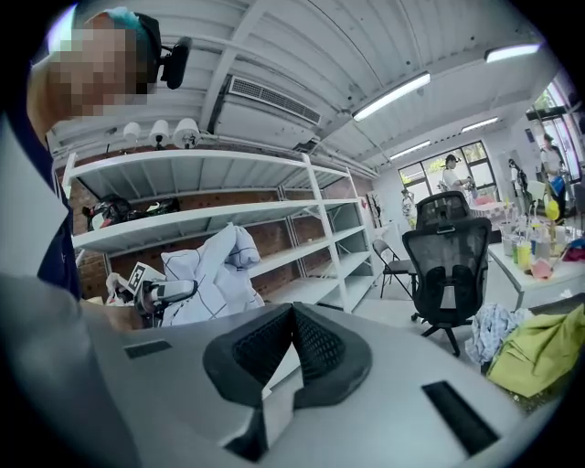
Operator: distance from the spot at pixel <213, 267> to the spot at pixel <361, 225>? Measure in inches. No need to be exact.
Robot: roughly 86 inches
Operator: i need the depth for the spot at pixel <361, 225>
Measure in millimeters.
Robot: roughly 2036 millimeters
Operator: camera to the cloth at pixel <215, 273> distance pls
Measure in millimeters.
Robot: roughly 220 millimeters
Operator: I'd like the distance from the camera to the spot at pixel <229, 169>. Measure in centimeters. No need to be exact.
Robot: roughly 103 centimeters
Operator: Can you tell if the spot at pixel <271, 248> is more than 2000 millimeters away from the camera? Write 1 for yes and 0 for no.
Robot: 0
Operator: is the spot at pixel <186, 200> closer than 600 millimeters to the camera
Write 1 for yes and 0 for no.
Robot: 0
